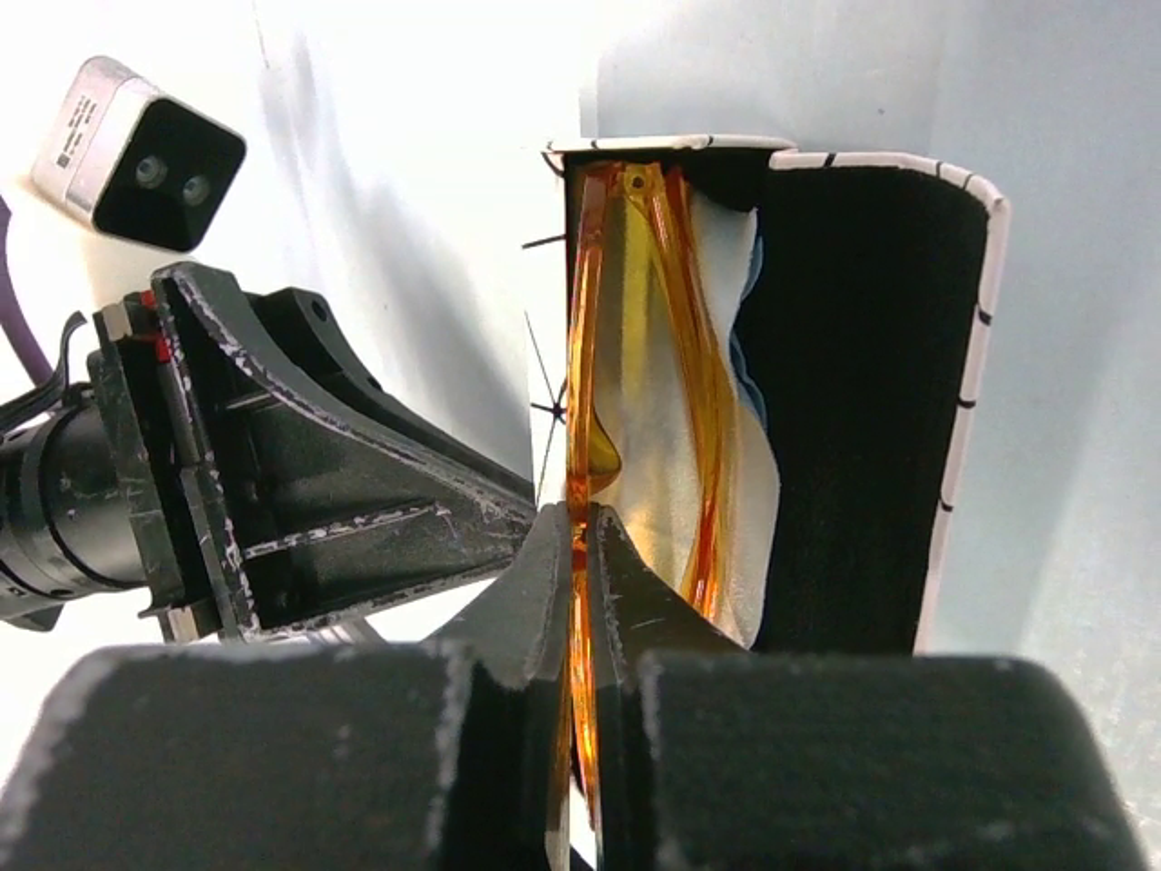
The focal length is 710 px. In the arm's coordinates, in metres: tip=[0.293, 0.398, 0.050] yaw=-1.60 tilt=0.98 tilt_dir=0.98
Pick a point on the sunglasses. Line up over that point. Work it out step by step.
Sunglasses: at (583, 343)
Where the gripper would land: (665, 486)
Gap right in the image: about -0.006 m
Gap up in the image: about 0.036 m
Image right, in the arm's axes = (cos(yaw), sin(yaw)) = (cos(-1.60), sin(-1.60)) = (-0.029, -1.000)
Image up, in the arm's axes = (-sin(yaw), cos(yaw)) = (1.000, -0.029)
Move = gap right * image right + gap up * image up = -0.006 * (-0.029, -1.000) + 0.036 * (1.000, -0.029) = (0.036, 0.005) m
Goal = tip + move = (0.293, 0.398) + (0.036, 0.005) = (0.329, 0.403) m
Length of the move = sqrt(0.036^2 + 0.005^2) = 0.036 m
Lined up before the move (within 0.02 m)? 0.036 >= 0.02, so no
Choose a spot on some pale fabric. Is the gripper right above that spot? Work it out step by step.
Pale fabric: at (753, 472)
Where the gripper would land: (665, 486)
Gap right in the image: about 0.021 m
Gap up in the image: about 0.011 m
Image right, in the arm's axes = (cos(yaw), sin(yaw)) = (cos(-1.60), sin(-1.60)) = (-0.029, -1.000)
Image up, in the arm's axes = (-sin(yaw), cos(yaw)) = (1.000, -0.029)
Move = gap right * image right + gap up * image up = 0.021 * (-0.029, -1.000) + 0.011 * (1.000, -0.029) = (0.010, -0.021) m
Goal = tip + move = (0.293, 0.398) + (0.010, -0.021) = (0.303, 0.377) m
Length of the move = sqrt(0.010^2 + (-0.021)^2) = 0.023 m
Lined up (within 0.02 m)? 0.023 >= 0.02, so no
